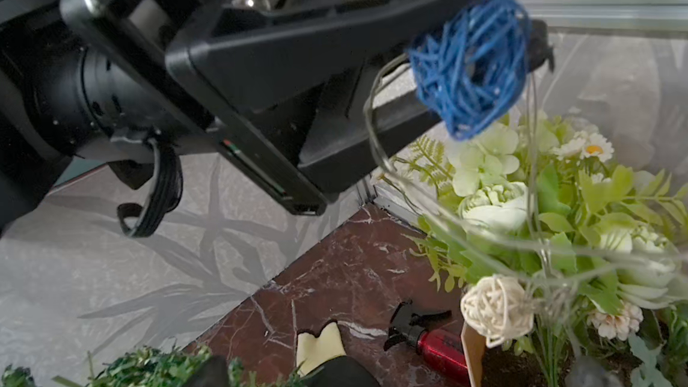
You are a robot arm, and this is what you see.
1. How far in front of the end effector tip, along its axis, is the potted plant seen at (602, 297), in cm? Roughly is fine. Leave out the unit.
13
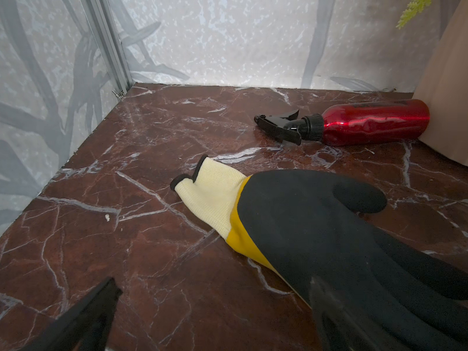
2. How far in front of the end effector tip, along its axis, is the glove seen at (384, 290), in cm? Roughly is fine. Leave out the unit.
2
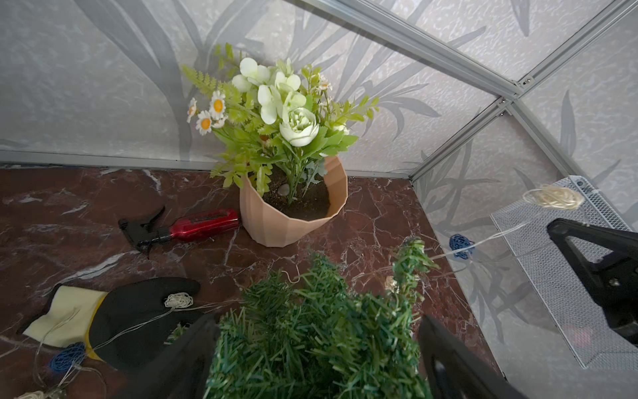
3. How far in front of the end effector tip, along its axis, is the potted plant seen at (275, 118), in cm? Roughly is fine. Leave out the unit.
22
